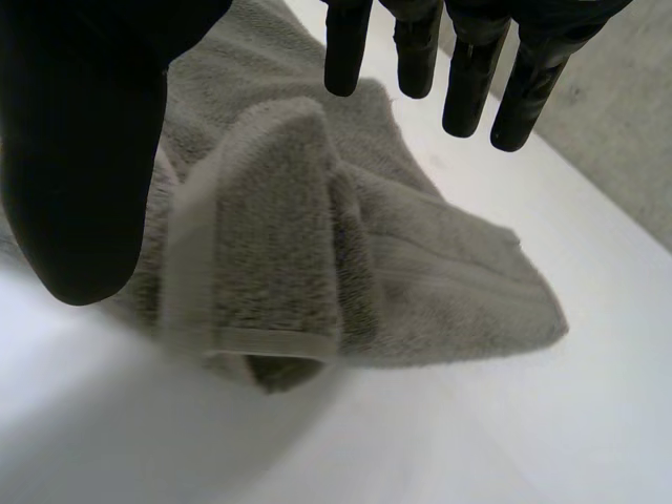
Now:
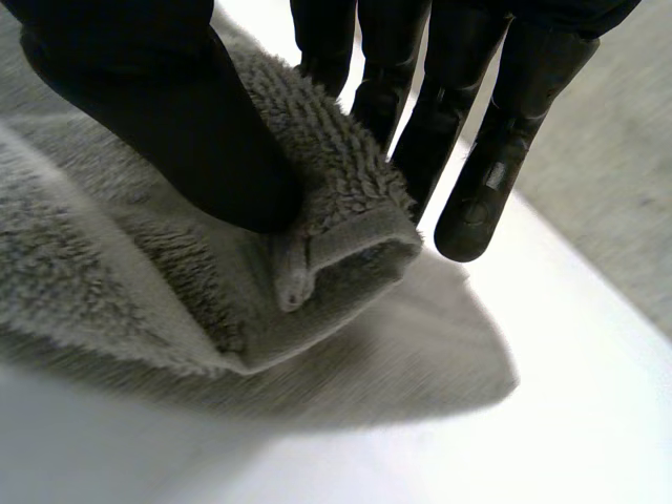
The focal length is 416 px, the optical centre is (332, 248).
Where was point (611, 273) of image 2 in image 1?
out of view
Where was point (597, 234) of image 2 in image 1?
[661, 206]
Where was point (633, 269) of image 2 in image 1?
out of view
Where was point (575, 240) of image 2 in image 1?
[637, 213]
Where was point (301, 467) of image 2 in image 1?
[386, 381]
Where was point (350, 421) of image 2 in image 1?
[420, 353]
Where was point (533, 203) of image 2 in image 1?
[592, 177]
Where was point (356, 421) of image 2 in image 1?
[425, 353]
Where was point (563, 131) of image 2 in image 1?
[624, 104]
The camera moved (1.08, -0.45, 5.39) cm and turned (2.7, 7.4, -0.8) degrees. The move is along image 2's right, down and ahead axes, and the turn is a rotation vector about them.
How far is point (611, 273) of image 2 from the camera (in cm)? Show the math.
Same point in image 1: out of view, so can't triangulate
Depth by eye ≈ 58.8 cm
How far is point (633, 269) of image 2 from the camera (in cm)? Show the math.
Same point in image 1: out of view, so can't triangulate
Depth by eye ≈ 57.3 cm
